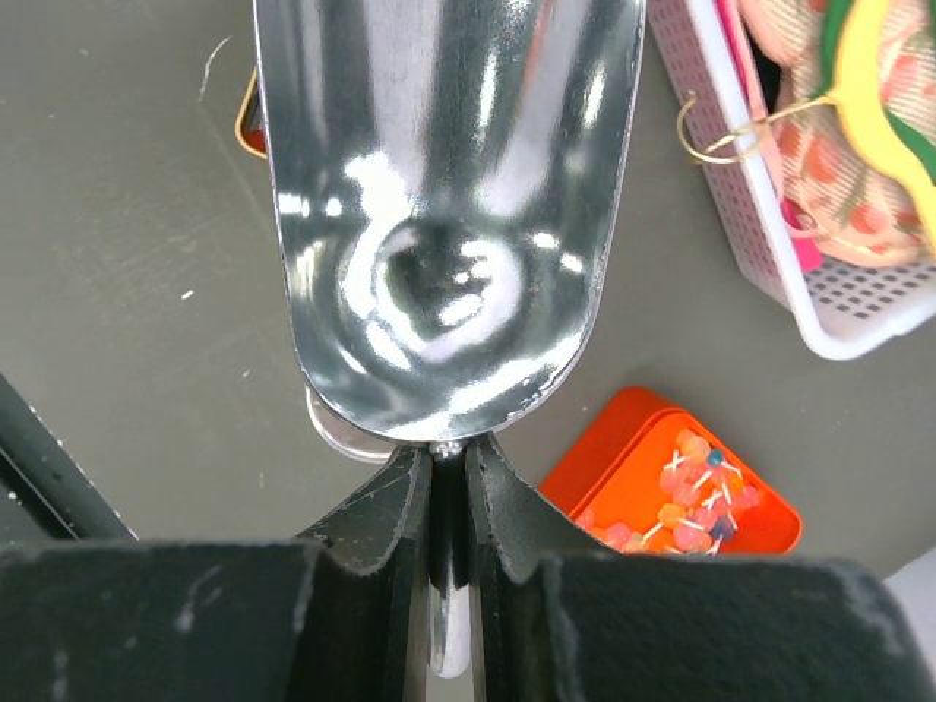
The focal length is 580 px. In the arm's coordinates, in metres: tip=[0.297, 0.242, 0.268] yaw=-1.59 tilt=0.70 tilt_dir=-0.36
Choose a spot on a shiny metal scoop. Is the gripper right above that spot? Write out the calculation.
Shiny metal scoop: at (446, 135)
Where the gripper would land: (357, 304)
Gap right in the picture ≈ -0.008 m, ignoring height (the point only appears right of the landing spot because of the viewpoint)
Gap up in the picture ≈ 0.070 m
Picture right, in the arm's axes = (cos(yaw), sin(yaw)) = (cos(-1.59), sin(-1.59)) = (-0.019, -1.000)
Picture up, in the arm's axes = (-sin(yaw), cos(yaw)) = (1.000, -0.019)
Move = gap right · picture right + gap up · picture up = -0.008 · (-0.019, -1.000) + 0.070 · (1.000, -0.019) = (0.070, 0.007) m
New position = tip + move = (0.297, 0.242) + (0.070, 0.007) = (0.367, 0.249) m
Distance to move = √(0.070² + 0.007²) = 0.070 m
Lined up (within 0.02 m)? 0.070 ≥ 0.02, so no
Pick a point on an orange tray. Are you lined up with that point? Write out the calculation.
Orange tray: at (609, 474)
Where the gripper would land: (357, 304)
Gap right in the picture ≈ 0.167 m
Gap up in the picture ≈ -0.118 m
Picture right, in the arm's axes = (cos(yaw), sin(yaw)) = (cos(-1.59), sin(-1.59)) = (-0.019, -1.000)
Picture up, in the arm's axes = (-sin(yaw), cos(yaw)) = (1.000, -0.019)
Move = gap right · picture right + gap up · picture up = 0.167 · (-0.019, -1.000) + (-0.118) · (1.000, -0.019) = (-0.121, -0.165) m
New position = tip + move = (0.297, 0.242) + (-0.121, -0.165) = (0.176, 0.077) m
Distance to move = √((-0.121)² + (-0.165)²) = 0.205 m
Lined up (within 0.02 m)? 0.205 ≥ 0.02, so no
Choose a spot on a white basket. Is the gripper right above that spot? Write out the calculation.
White basket: at (850, 307)
Where the gripper would land: (357, 304)
Gap right in the picture ≈ 0.324 m
Gap up in the picture ≈ 0.002 m
Picture right, in the arm's axes = (cos(yaw), sin(yaw)) = (cos(-1.59), sin(-1.59)) = (-0.019, -1.000)
Picture up, in the arm's axes = (-sin(yaw), cos(yaw)) = (1.000, -0.019)
Move = gap right · picture right + gap up · picture up = 0.324 · (-0.019, -1.000) + 0.002 · (1.000, -0.019) = (-0.004, -0.324) m
New position = tip + move = (0.297, 0.242) + (-0.004, -0.324) = (0.293, -0.082) m
Distance to move = √((-0.004)² + (-0.324)²) = 0.324 m
Lined up (within 0.02 m)? 0.324 ≥ 0.02, so no
